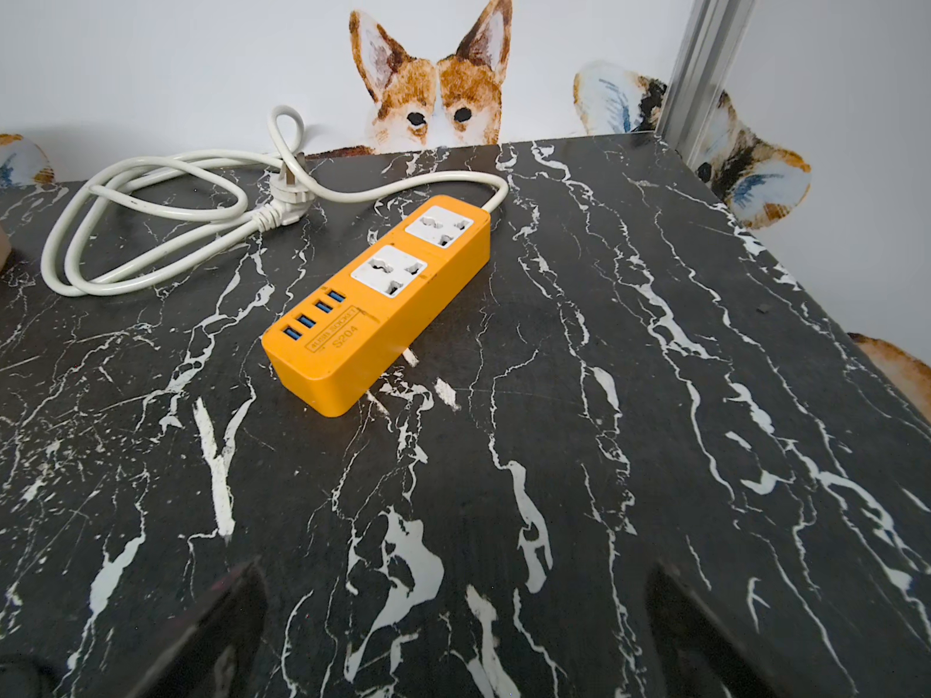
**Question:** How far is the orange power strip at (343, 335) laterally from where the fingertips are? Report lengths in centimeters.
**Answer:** left by 6.0cm

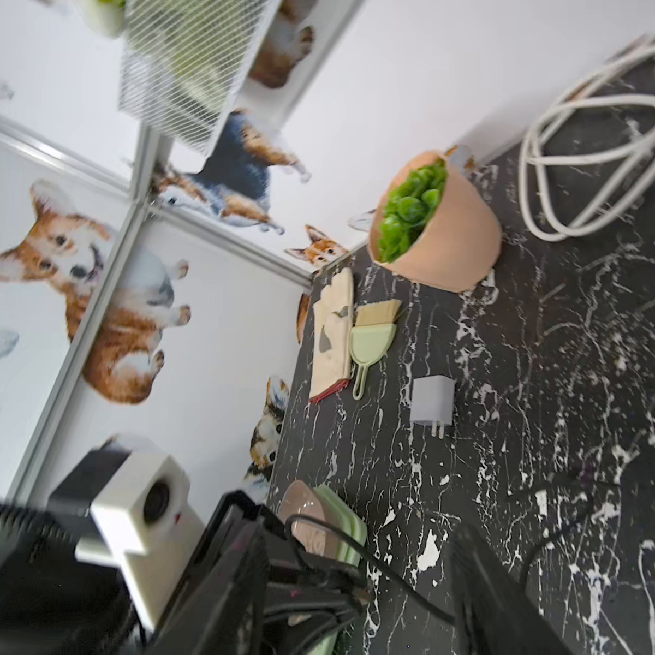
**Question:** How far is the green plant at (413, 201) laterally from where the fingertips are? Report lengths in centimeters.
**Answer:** right by 5.2cm

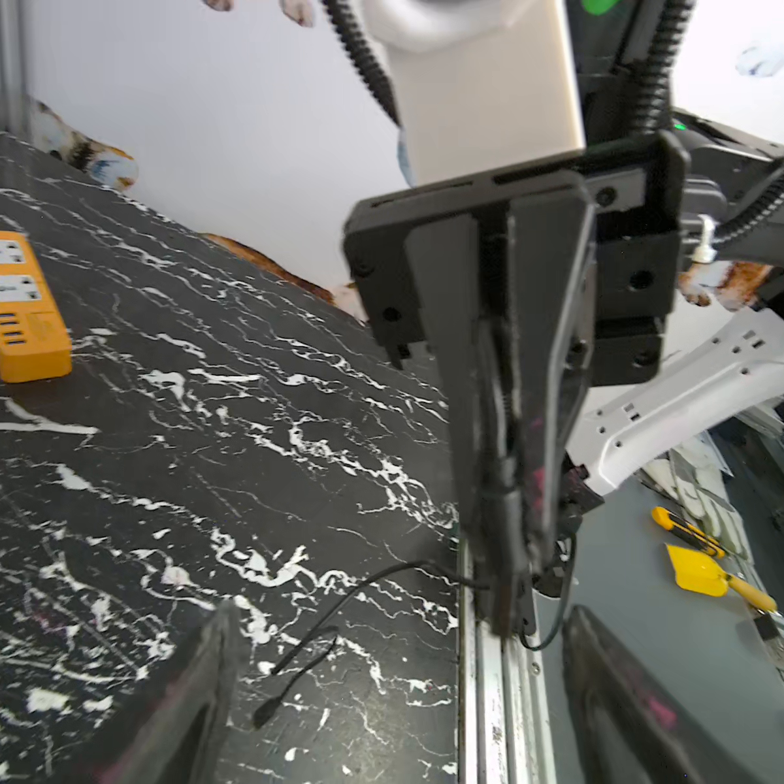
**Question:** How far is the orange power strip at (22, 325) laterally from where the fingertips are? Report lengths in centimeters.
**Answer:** left by 32.5cm

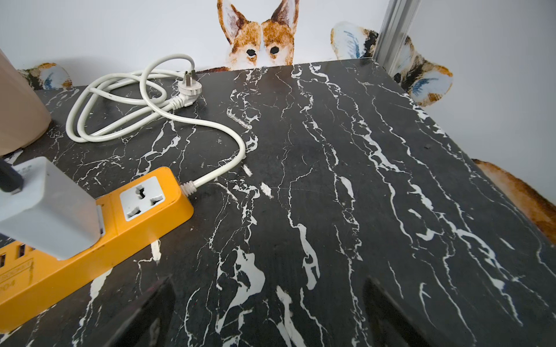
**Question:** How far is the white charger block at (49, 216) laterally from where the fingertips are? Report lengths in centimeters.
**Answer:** left by 13.8cm

